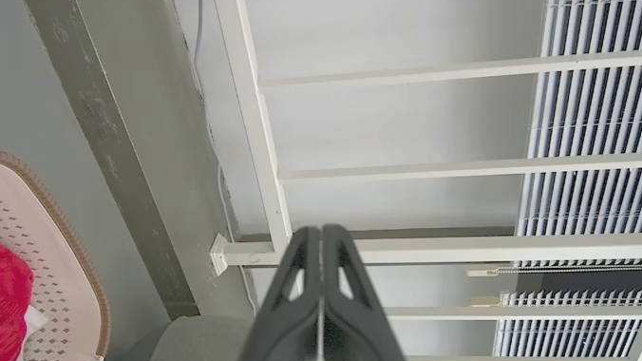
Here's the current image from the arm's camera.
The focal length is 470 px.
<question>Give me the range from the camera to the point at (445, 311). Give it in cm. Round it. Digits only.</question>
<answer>110</answer>
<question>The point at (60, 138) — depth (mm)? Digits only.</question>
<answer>678</answer>
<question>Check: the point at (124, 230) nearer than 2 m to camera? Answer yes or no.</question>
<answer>Yes</answer>
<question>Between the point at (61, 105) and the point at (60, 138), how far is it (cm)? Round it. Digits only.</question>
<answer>5</answer>
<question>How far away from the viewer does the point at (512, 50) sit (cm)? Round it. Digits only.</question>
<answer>96</answer>
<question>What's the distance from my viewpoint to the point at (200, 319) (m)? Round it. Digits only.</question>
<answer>0.76</answer>
